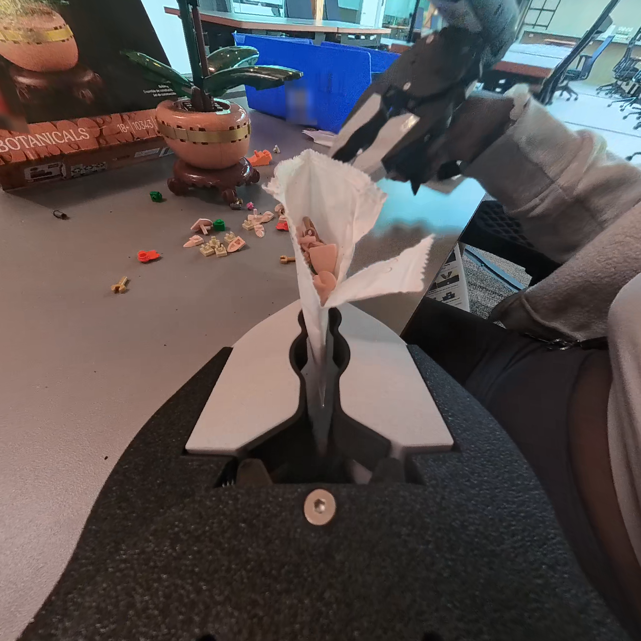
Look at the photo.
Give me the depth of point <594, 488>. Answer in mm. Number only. 159
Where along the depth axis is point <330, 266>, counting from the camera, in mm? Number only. 121
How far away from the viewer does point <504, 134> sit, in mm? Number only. 244
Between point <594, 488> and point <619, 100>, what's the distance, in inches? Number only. 283.1
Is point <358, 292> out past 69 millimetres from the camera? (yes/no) yes
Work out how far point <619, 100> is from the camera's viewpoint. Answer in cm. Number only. 430.5
